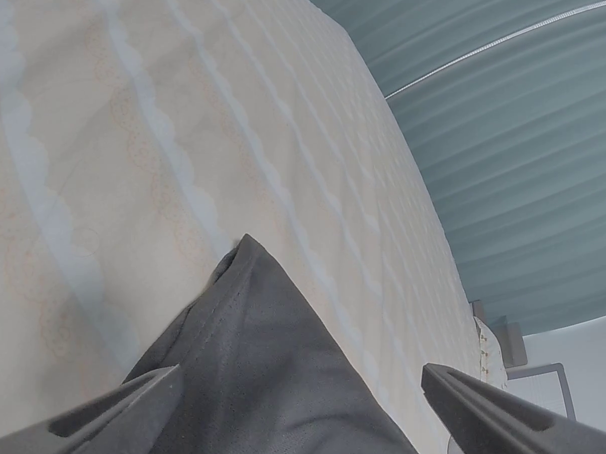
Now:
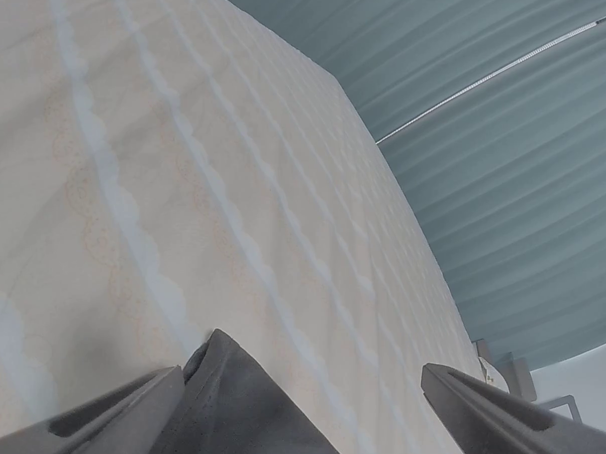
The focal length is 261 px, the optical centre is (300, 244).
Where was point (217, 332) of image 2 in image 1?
[246, 236]
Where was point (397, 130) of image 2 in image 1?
[406, 86]
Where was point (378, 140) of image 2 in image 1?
[387, 96]
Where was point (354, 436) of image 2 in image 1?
[360, 356]
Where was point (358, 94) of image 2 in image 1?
[367, 48]
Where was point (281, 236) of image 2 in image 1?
[297, 167]
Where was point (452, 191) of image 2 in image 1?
[458, 151]
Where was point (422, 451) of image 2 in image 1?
[419, 386]
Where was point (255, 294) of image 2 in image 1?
[275, 213]
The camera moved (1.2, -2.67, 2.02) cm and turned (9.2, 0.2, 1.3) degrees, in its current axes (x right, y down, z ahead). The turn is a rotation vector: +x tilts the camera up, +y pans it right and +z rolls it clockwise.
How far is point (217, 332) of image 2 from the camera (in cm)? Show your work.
In image 1: (246, 236)
Lens distortion: small
Without the rotation = (246, 236) rotated by (-9.2, -0.2, -1.3) degrees = (245, 279)
Shift in y = 279 - 332 = -53 px
Pixels from centre = 279 - 244 = 35 px
Depth = (focal length * move down - pixels from centre * move ahead) / shift = (261 * (-2.67) - 35 * 2.02) / (-53) = (-696.87 - 70.7) / (-53) = -767.57 / (-53) = 14.5 cm
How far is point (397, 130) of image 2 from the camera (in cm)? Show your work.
In image 1: (406, 86)
Lens distortion: too large to triangulate
Depth ≈ 119.2 cm
